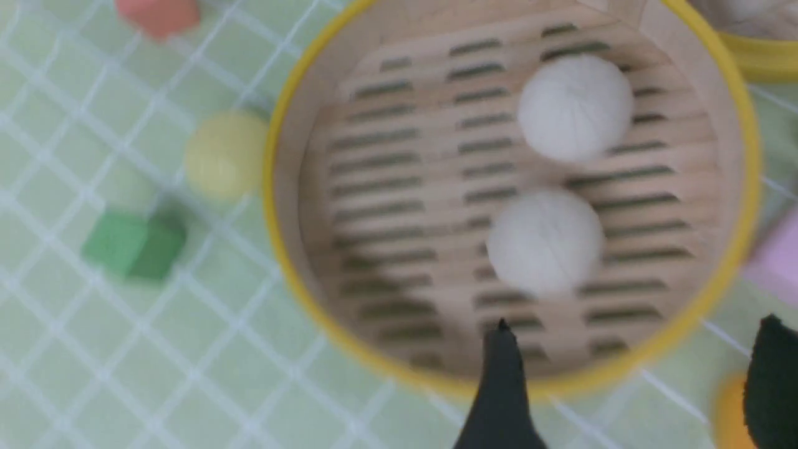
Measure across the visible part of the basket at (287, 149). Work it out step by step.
Real size: about 22.1 cm
Edge pixels: (265, 198), (760, 198)
Size in the image = 760 - 265 = 495 px
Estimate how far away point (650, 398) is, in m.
0.30
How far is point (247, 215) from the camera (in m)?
0.36
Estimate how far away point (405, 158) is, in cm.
32.2
